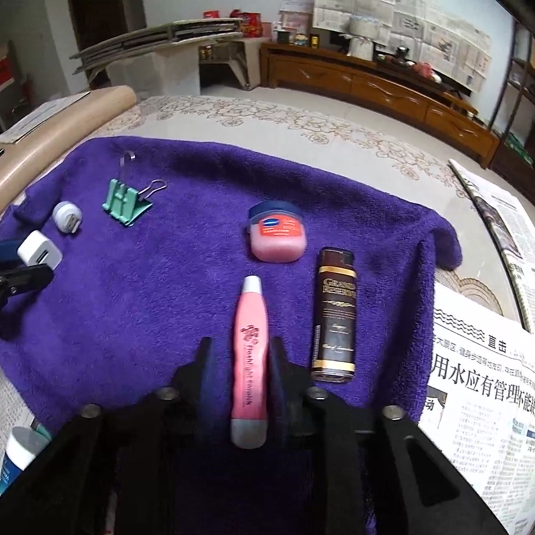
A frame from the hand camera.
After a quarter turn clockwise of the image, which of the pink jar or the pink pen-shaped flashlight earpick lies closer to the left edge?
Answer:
The pink pen-shaped flashlight earpick.
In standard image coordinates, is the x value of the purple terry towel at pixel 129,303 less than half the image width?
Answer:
Yes.
